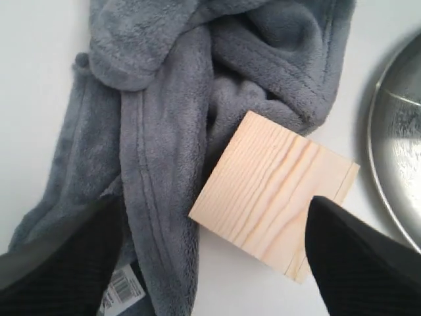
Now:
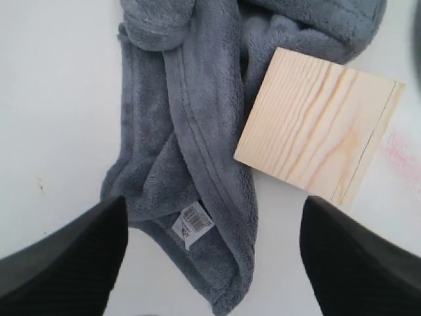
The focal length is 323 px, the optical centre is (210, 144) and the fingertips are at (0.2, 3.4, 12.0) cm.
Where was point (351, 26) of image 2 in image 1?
[313, 106]
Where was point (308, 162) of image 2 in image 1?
[267, 229]
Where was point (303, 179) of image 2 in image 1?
[259, 247]
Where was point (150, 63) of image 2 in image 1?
[104, 101]
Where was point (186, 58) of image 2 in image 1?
[147, 103]
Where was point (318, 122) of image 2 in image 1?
[280, 188]
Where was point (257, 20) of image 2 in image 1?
[228, 82]
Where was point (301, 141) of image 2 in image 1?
[262, 206]
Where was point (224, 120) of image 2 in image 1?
[181, 174]
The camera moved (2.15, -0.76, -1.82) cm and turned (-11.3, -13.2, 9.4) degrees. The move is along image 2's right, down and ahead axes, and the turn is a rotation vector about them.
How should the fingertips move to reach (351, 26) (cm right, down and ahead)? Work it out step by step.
In image 1: (313, 106)
Lens distortion: small
Without the rotation = (313, 106) rotated by (11.3, 13.2, -9.4) degrees = (396, 5)
Disparity in x = 396 - 351 = 45 px
Pixels from centre = 396 - 210 = 186 px
Depth = (focal length * move right - pixels from centre * move ahead) / disparity = (323 * 2.15 - 186 * (-1.82)) / 45 = (694.45 - (-338.52)) / 45 = 1032.97 / 45 = 23.0 cm
Right of the camera ≈ 9.9 cm
Down from the camera ≈ -8.2 cm
Offset = (right, down, depth) - fingertips = (9.9, -8.2, 23.0) - (0.2, 3.4, 12.0) = (9.7, -11.6, 11.0) cm
Is that point where the fingertips would close? no
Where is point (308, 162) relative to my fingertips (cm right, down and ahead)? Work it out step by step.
In image 1: (267, 229)
Lens distortion: small
Without the rotation = (267, 229) rotated by (11.3, 13.2, -9.4) degrees = (354, 150)
Disparity in x = 354 - 308 = 46 px
Pixels from centre = 354 - 210 = 144 px
Depth = (focal length * move right - pixels from centre * move ahead) / disparity = (323 * 2.15 - 144 * (-1.82)) / 46 = (694.45 - (-262.08)) / 46 = 956.53 / 46 = 20.8 cm
Right of the camera = (x - centre x) * depth / focal length = (308 - 210) * 20.8 / 323 = 6.3 cm
Down from the camera = (y - centre y) * depth / focal length = (162 - 144) * 20.8 / 323 = 1.2 cm
Offset = (right, down, depth) - fingertips = (6.3, 1.2, 20.8) - (0.2, 3.4, 12.0) = (6.1, -2.2, 8.8) cm
Is that point where the fingertips would close? no
